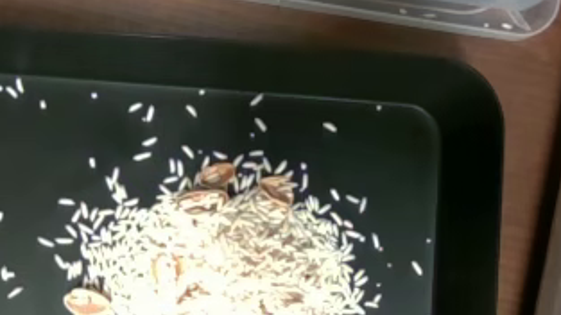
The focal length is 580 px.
The spot at pixel (x=545, y=102) lies at roughly 25.9 centimeters from the camera.
Seen from the camera, the spot at pixel (x=508, y=40) lies at a depth of 26.1 centimeters.
The z-distance from the camera to the spot at pixel (x=103, y=43) is 22.4 centimeters.
The estimated depth of the spot at pixel (x=271, y=86) from the camera is 24.6 centimeters.
The camera is separated from the spot at pixel (x=8, y=11) by 24.6 centimeters.
In camera coordinates, the spot at pixel (x=126, y=197) has a depth of 23.9 centimeters.
